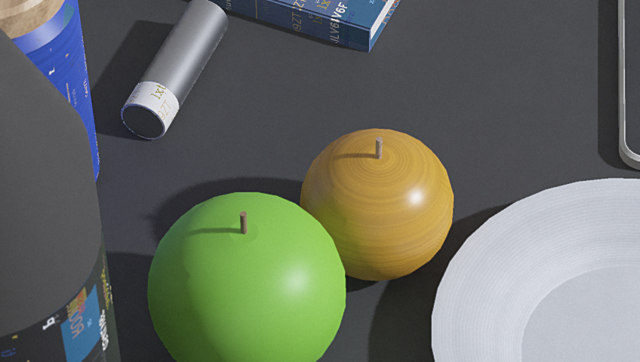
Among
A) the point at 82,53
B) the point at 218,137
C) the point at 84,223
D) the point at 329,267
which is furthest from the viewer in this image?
the point at 218,137

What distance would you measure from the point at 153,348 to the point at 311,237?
0.087 m

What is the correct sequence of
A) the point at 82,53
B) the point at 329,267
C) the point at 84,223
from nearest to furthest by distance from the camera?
the point at 84,223 → the point at 329,267 → the point at 82,53

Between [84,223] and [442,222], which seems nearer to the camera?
[84,223]

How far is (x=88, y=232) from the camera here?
531 mm

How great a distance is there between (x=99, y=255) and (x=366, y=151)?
179 mm

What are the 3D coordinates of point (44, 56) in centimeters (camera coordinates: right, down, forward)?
(-10.3, -4.6, 68.0)

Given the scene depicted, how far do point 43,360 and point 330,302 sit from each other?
14.9cm

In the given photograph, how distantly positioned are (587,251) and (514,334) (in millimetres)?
51

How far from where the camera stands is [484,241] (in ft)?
2.369

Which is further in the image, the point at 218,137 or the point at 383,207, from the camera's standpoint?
the point at 218,137

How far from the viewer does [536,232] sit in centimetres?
72.9

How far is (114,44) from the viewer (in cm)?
82.0

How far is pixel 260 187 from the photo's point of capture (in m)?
0.763

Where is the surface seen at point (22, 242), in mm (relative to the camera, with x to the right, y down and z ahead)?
(-82, 17, 502)

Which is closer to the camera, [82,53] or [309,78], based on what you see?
[82,53]

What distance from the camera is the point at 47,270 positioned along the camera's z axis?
0.517 meters

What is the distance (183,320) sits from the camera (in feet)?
2.148

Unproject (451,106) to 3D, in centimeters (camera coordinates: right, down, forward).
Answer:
(5.8, -3.3, 79.4)

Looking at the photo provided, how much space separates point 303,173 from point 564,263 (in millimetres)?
119

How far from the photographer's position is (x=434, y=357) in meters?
0.683

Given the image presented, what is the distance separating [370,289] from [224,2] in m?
0.176

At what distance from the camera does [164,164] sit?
77.2 cm
